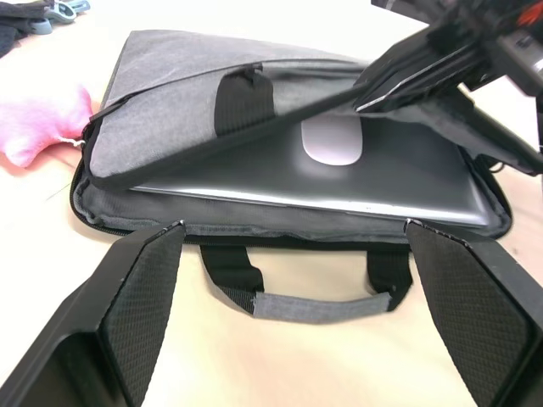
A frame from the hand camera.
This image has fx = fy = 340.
I need to know which is nearer the camera, the point at (366, 105) or the point at (144, 263).
Answer: The point at (144, 263)
Give an estimate of the distance between the laptop located at (339, 199) and the point at (240, 216).
Answer: 0.070 meters
Which of the point at (421, 266) and the laptop located at (339, 199) is at the greater distance from the camera?
Answer: The laptop located at (339, 199)
